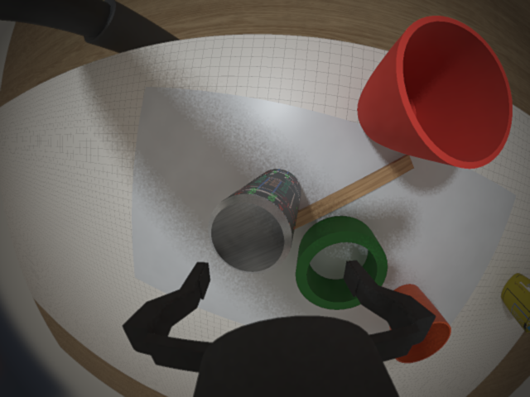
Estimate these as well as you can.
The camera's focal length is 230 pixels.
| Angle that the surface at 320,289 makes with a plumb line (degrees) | 0 deg |
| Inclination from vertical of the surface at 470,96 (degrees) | 1 deg |
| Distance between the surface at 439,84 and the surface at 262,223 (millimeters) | 195 millimeters |
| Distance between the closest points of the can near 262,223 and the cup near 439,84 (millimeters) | 84 millimeters |
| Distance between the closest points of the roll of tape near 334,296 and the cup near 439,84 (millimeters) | 84 millimeters |
